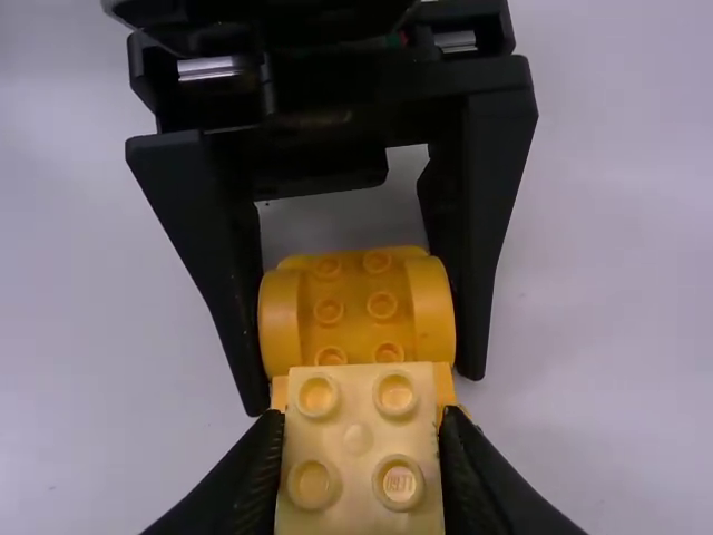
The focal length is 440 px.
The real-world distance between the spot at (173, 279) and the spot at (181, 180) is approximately 76 millimeters.
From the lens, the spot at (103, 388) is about 147 millimeters away.
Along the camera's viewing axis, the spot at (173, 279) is 169 millimeters out.
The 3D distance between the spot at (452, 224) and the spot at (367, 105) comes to 41 millimeters.
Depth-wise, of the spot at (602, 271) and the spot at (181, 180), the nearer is the spot at (181, 180).
